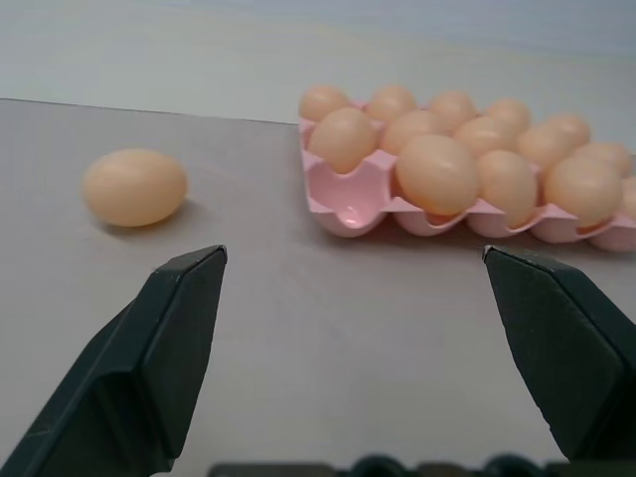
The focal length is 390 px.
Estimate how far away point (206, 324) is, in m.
0.087
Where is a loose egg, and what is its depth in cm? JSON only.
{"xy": [135, 187], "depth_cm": 18.1}
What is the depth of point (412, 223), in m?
0.209
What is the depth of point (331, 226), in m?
0.202
